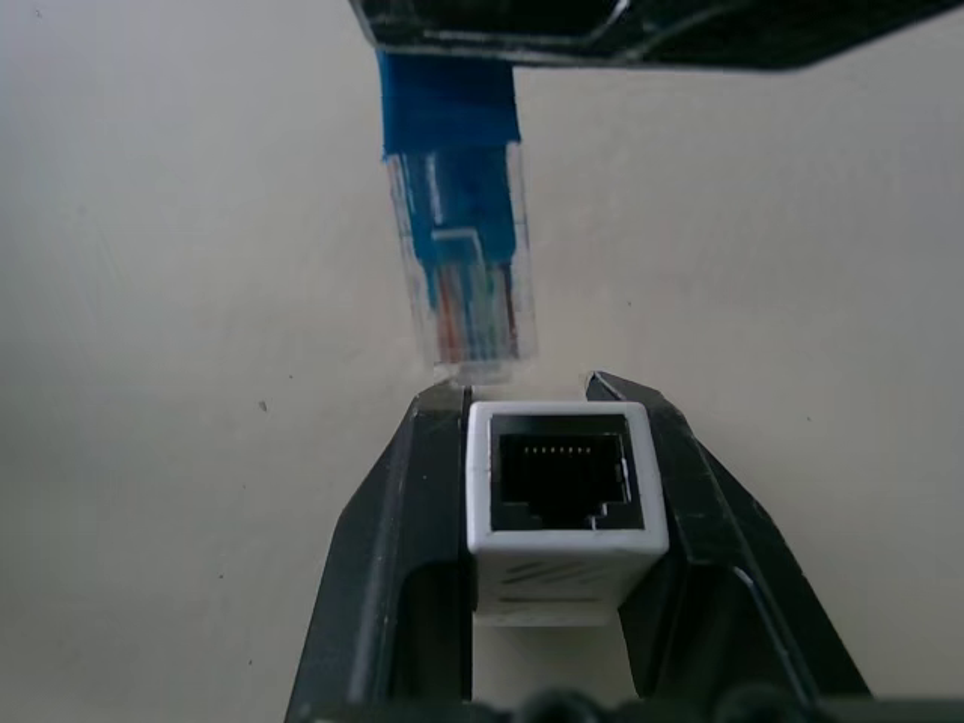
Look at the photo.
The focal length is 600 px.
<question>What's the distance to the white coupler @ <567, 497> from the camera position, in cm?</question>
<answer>Approx. 7.1 centimeters</answer>
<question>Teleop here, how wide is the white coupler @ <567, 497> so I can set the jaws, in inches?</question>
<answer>Approx. 0.8 inches</answer>
